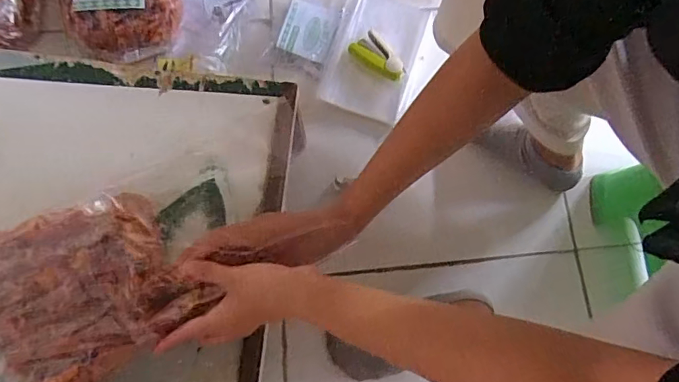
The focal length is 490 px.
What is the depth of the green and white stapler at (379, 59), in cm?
72.5
